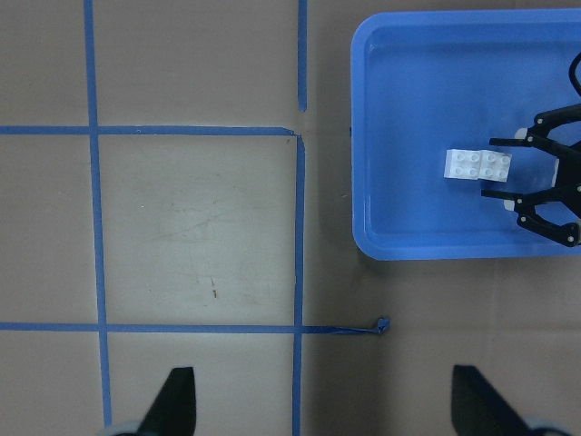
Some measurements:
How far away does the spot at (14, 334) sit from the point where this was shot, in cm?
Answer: 52.0 cm.
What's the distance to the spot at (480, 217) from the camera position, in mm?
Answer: 496 mm.
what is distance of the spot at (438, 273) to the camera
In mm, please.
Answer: 507 mm.
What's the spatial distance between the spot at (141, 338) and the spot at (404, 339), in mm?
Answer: 325 mm.
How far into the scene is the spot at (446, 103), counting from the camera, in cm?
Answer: 47.9 cm.
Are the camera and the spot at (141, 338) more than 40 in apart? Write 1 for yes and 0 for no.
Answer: 0
